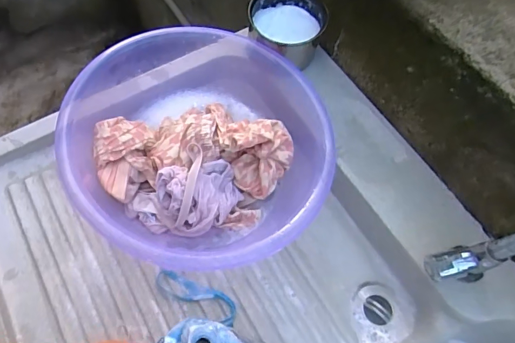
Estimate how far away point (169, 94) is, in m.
0.482
